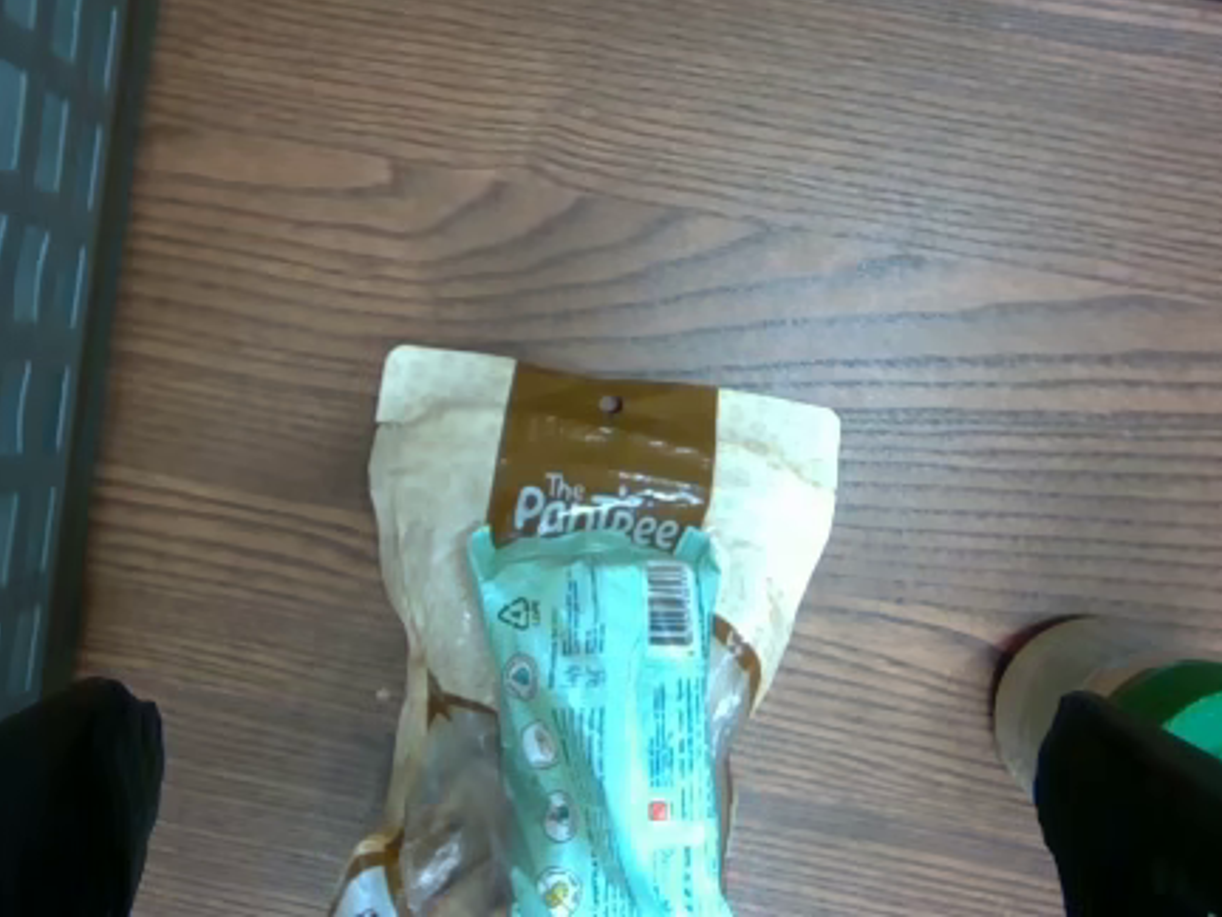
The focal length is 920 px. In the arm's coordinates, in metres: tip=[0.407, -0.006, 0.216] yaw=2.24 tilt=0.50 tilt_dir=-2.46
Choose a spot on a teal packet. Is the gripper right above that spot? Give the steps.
Teal packet: pixel (595, 601)
Spot straight below the gripper: (589, 547)
Error right in the picture ≈ 0.002 m
Error up in the picture ≈ -0.015 m
Picture right, in the arm's axes = (cos(yaw), sin(yaw)) = (cos(2.24), sin(2.24)) = (-0.620, 0.784)
Picture up, in the arm's axes = (-sin(yaw), cos(yaw)) = (-0.784, -0.620)
Move = error right × picture right + error up × picture up = 0.002 × (-0.620, 0.784) + (-0.015) × (-0.784, -0.620) = (0.011, 0.011) m
New position = tip + move = (0.407, -0.006) + (0.011, 0.011) = (0.418, 0.005) m
Length of the move = √(0.011² + 0.011²) = 0.016 m
Lined up (within 0.02 m)? 0.016 < 0.02, so yes
